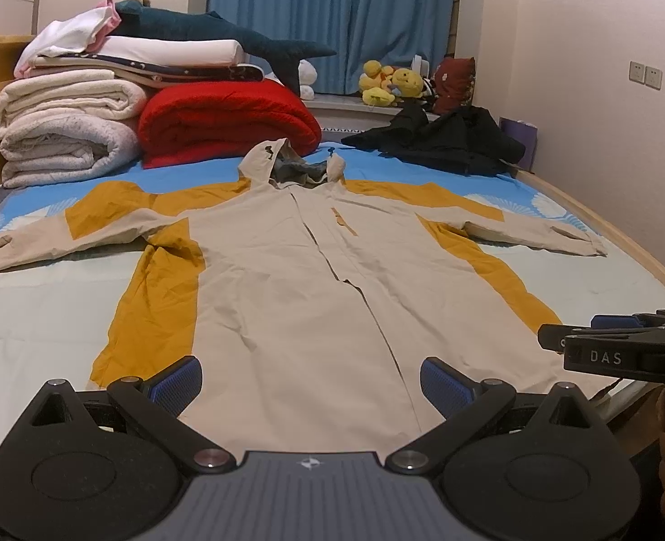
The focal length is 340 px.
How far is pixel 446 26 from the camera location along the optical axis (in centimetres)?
186.8

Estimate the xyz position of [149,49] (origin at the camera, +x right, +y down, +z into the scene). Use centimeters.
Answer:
(-58.3, -73.4, 81.2)

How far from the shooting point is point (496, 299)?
1.559ft

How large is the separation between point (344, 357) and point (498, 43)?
194.6cm

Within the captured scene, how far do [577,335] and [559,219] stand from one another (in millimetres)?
933

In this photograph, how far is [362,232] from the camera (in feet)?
1.990

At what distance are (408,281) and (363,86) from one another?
1.497 meters

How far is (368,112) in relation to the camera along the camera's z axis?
1517 millimetres

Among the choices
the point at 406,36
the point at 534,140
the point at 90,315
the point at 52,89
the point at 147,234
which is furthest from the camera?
the point at 406,36

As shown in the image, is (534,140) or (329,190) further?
(534,140)

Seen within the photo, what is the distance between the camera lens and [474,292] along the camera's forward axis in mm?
483

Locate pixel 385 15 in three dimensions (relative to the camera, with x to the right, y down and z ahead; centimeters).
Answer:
(39.0, -175.3, 182.2)

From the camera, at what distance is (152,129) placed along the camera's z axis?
2.766ft

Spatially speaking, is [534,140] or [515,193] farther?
[534,140]

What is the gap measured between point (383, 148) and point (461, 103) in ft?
2.363

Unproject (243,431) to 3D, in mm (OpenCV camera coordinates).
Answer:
(-73, 134, 252)

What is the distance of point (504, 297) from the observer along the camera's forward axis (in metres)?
0.477

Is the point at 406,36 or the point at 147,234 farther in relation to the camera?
the point at 406,36

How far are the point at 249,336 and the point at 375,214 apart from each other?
427mm

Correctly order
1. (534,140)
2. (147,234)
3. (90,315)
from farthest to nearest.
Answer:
(534,140)
(147,234)
(90,315)

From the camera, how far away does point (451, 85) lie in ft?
5.027

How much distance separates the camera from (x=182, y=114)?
0.848 m

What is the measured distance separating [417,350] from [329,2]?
2258mm
